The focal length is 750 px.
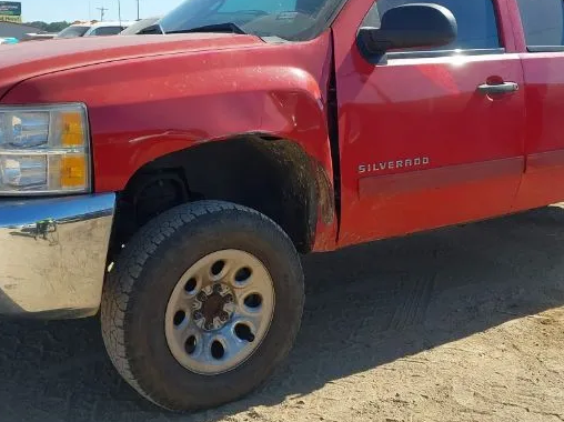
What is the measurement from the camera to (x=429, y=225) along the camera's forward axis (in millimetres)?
3772

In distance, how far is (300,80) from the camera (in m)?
3.11

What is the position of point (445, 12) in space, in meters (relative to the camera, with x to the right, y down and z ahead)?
(0.71, -0.86, 3.18)

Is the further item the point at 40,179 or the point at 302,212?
the point at 302,212

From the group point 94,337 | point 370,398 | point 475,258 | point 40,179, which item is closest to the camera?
point 40,179

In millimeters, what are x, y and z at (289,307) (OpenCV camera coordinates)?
(32, 406, 3216)

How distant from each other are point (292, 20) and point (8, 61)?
128 centimetres

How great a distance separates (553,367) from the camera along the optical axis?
136 inches

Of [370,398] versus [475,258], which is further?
[475,258]

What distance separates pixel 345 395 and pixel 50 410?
3.96 ft

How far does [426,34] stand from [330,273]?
206 centimetres

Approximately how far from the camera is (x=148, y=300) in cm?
282

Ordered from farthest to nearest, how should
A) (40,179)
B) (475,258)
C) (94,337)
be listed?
1. (475,258)
2. (94,337)
3. (40,179)

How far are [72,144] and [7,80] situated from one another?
0.33 meters

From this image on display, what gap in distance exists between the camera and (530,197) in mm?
4138

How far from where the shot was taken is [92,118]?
266cm

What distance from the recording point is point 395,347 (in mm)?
3703

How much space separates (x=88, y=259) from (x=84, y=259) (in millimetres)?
12

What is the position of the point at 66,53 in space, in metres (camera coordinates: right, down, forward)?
(-0.82, -0.60, 2.83)

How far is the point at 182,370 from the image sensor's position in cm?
299

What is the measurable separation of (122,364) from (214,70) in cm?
118

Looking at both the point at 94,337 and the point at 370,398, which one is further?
the point at 94,337

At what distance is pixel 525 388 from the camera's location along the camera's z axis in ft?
10.7
